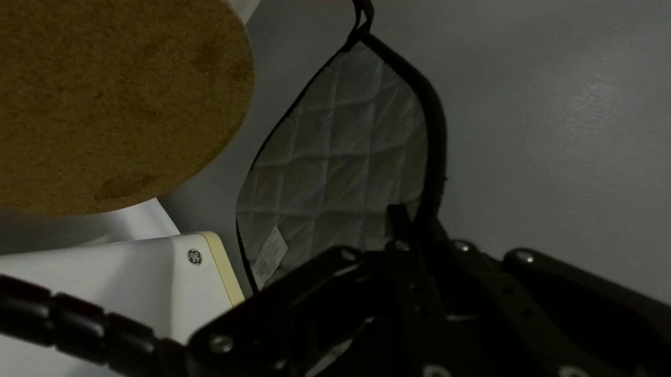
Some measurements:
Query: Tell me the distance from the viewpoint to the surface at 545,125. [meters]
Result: 0.292
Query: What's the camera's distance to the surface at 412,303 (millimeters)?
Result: 92
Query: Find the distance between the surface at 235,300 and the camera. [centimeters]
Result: 39.2
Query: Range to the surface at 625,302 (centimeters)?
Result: 9.9
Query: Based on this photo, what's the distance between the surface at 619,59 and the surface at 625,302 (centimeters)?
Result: 24.2
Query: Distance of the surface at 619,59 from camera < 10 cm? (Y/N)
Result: N.
